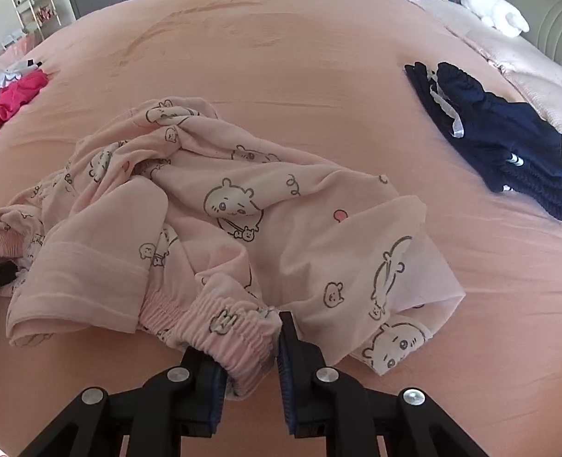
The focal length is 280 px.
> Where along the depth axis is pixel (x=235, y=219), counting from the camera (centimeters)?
16cm
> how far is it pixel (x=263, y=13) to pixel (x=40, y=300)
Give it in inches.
25in
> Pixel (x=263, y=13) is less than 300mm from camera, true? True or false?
False
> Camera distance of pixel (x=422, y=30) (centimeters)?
51cm
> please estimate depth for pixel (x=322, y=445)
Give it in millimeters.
117mm
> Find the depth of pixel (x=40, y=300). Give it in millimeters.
97mm
